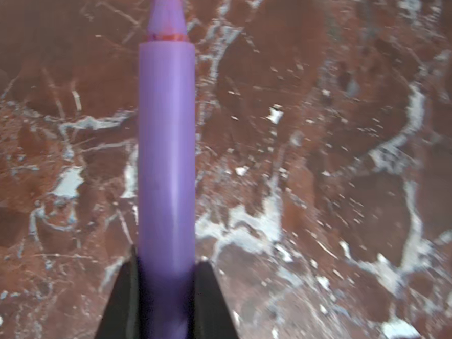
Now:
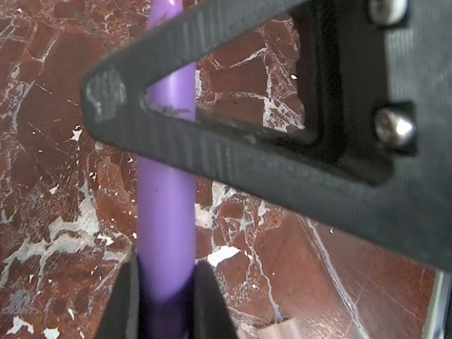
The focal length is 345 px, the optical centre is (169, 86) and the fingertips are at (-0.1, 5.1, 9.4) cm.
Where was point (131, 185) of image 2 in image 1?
[320, 204]
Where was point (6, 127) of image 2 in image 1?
[204, 72]
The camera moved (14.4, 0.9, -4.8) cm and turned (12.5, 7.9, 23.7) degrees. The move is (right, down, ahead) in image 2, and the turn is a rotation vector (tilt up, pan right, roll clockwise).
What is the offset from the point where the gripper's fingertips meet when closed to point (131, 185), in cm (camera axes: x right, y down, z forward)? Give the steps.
Match in image 1: (320, 204)
Lens distortion: small
With the camera's turn undone = (320, 204) rotated by (-12.5, -7.9, -23.7) degrees = (327, 218)
Disparity in x = 327 - 131 = 196 px
Pixels from centre = 327 - 169 = 158 px
Depth = (focal length * move right - pixels from centre * move ahead) / disparity = (345 * 14.4 - 158 * (-4.8)) / 196 = (4968 - (-758.4)) / 196 = 5726.4 / 196 = 29.2 cm
Right of the camera: about -3.2 cm
Down from the camera: about 7.9 cm
From the fingertips = (right, down, depth) - fingertips = (-3.2, 7.9, 29.2) - (-0.1, 5.1, 9.4) = (-3.1, 2.8, 19.8) cm
Between the fingers? no
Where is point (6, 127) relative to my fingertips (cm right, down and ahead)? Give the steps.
Match in image 1: (204, 72)
Lens distortion: small
With the camera's turn undone = (204, 72) rotated by (-12.5, -7.9, -23.7) degrees = (164, 142)
Disparity in x = 164 - 6 = 158 px
Pixels from centre = 164 - 169 = -5 px
Depth = (focal length * move right - pixels from centre * move ahead) / disparity = (345 * 14.4 - (-5) * (-4.8)) / 158 = (4968 - 24) / 158 = 4944 / 158 = 31.3 cm
Right of the camera: about -14.8 cm
Down from the camera: about 3.5 cm
From the fingertips = (right, down, depth) - fingertips = (-14.8, 3.5, 31.3) - (-0.1, 5.1, 9.4) = (-14.7, -1.6, 21.9) cm
Between the fingers? no
